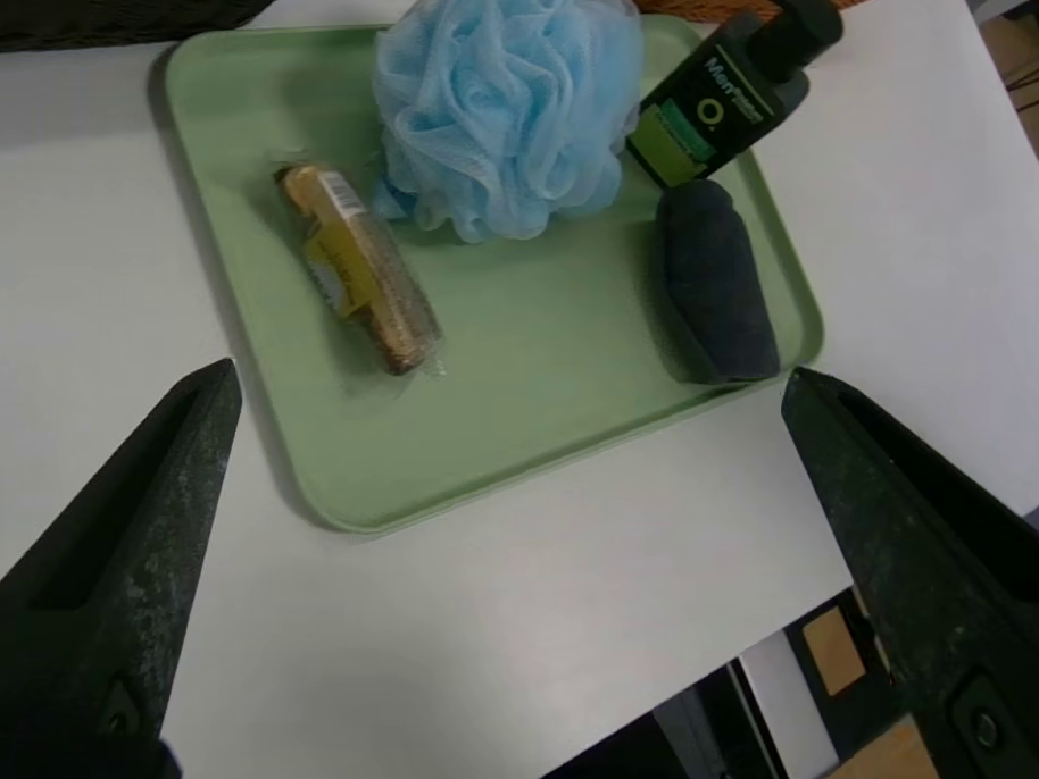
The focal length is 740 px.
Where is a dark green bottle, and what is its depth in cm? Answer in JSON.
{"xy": [733, 90], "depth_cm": 40.6}
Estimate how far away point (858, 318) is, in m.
0.538
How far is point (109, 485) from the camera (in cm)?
9.0
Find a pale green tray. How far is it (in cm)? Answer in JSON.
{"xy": [562, 383], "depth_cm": 41.8}
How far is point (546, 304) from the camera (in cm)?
42.7
